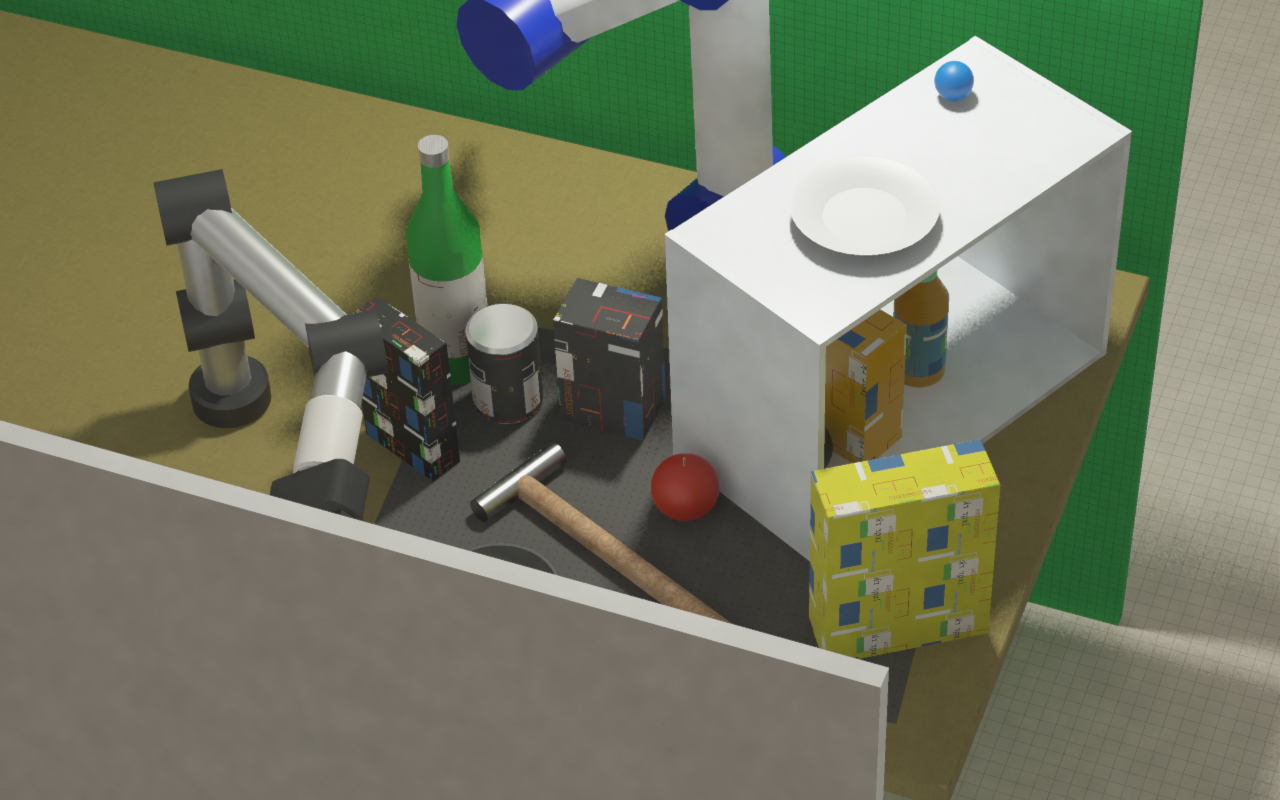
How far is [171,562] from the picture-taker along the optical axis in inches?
93.55

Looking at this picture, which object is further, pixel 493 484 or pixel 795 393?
pixel 493 484

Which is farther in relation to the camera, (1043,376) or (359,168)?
(359,168)

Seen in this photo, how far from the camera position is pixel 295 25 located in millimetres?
3401

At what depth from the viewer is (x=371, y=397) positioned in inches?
115.59

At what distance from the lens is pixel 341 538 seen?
226.3 cm

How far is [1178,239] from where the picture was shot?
408.1 cm

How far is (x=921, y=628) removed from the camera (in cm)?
274.8

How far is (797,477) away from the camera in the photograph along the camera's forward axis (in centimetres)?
278.3

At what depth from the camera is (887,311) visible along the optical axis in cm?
308.4

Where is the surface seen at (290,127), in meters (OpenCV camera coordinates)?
(-0.408, -0.318, 3.347)

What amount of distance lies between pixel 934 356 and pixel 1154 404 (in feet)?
3.155

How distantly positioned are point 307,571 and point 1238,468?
1798mm

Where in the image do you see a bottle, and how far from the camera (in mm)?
[445,257], 2910 mm

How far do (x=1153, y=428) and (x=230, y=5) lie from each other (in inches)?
52.77

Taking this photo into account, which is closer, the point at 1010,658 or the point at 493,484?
the point at 493,484

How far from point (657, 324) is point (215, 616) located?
2.247 feet

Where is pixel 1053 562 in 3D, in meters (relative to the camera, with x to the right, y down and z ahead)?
(0.512, 0.201, 3.551)
